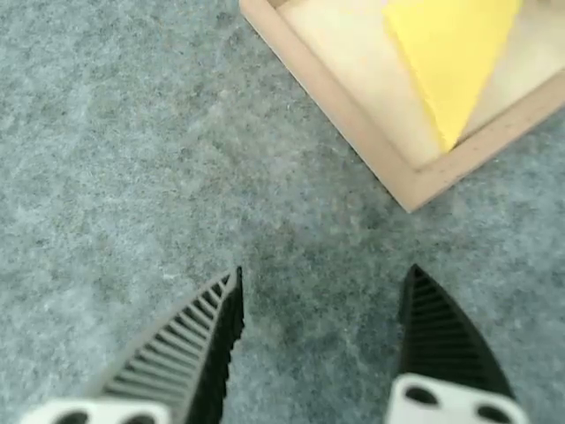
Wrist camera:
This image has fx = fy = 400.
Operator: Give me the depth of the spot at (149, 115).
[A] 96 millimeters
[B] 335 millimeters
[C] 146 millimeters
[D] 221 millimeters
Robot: C
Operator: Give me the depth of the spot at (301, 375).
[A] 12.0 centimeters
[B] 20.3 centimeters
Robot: A
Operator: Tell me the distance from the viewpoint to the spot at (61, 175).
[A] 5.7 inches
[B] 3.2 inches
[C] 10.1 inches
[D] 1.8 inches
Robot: A
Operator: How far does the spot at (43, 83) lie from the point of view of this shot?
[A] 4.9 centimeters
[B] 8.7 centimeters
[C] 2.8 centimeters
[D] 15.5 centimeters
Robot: D
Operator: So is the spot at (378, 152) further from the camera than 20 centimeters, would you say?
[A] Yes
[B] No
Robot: B
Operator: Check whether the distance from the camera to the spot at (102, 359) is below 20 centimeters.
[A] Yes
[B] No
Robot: A
